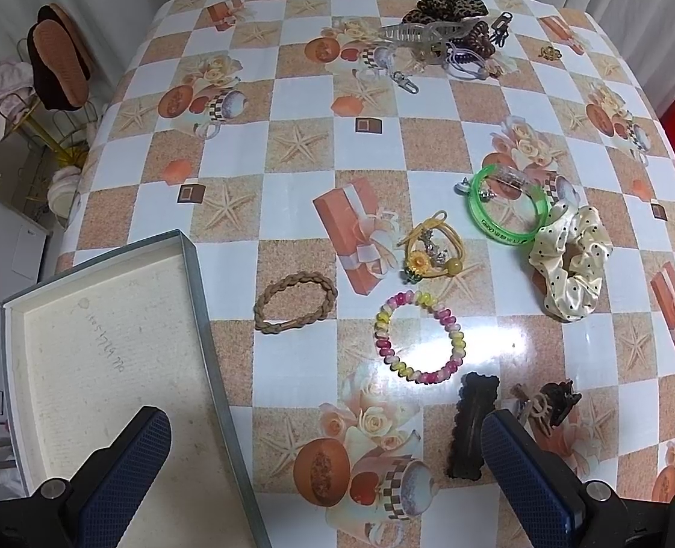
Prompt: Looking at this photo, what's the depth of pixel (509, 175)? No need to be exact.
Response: 31 cm

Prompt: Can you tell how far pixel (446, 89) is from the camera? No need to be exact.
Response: 36 cm

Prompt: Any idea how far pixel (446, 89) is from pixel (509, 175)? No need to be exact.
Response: 13 cm

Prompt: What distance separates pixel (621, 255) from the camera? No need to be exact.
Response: 29 cm

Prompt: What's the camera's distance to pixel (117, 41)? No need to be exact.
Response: 61 cm

